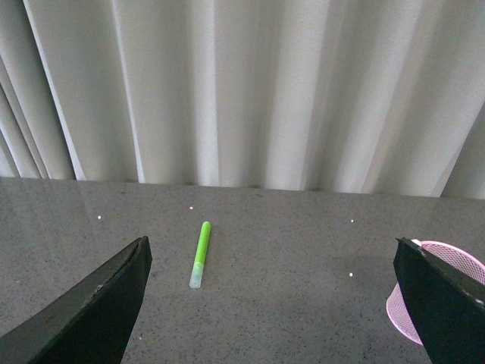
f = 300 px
how much do we shift the wrist sideways to center the fingers on the green marker @ (199, 261)
7.3 centimetres left
how much further does the gripper need to advance to be level with the green marker @ (199, 261)
About 26.2 centimetres
In the camera's picture, would you move the gripper up or down to point at the green marker @ (199, 261)?
Down
